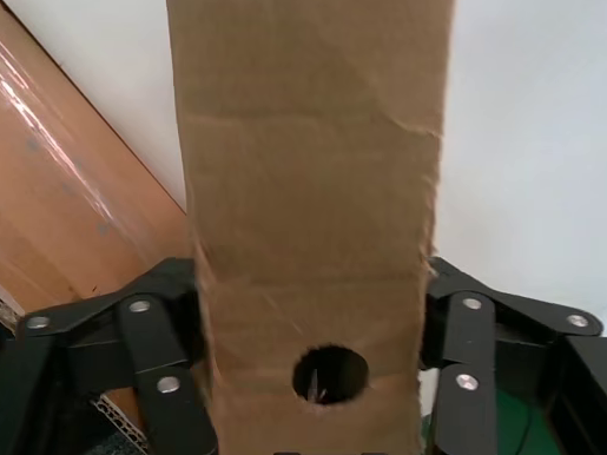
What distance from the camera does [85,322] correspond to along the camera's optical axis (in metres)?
0.114

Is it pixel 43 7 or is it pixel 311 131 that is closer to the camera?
pixel 311 131

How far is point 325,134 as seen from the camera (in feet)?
0.361

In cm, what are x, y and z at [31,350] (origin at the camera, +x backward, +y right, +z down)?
(-10.2, -5.6, 2.6)

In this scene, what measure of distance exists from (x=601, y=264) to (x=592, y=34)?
0.167 metres

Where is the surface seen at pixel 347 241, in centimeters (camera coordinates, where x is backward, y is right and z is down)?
(-11.9, 1.0, 0.3)

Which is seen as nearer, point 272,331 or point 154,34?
point 272,331

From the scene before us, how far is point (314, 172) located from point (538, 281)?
33.3 cm

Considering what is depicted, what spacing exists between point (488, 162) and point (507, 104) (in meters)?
0.038

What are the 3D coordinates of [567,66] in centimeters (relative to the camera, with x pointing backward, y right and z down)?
(-31.9, 15.8, -9.7)

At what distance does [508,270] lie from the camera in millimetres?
387

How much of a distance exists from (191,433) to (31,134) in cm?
18.1

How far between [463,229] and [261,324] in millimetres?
270

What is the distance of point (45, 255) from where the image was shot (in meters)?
0.175

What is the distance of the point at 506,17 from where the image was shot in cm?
30.2

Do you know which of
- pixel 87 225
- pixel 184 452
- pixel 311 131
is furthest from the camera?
pixel 87 225

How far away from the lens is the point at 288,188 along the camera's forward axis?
114 mm

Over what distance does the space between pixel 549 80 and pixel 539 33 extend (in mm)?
30

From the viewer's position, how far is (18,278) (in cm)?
15.6

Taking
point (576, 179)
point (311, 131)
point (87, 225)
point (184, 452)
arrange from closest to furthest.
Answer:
point (184, 452)
point (311, 131)
point (87, 225)
point (576, 179)

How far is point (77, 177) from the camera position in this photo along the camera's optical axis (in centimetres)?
22.9

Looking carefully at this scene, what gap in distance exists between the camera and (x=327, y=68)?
4.13 inches

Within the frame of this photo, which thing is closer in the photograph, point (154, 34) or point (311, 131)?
point (311, 131)
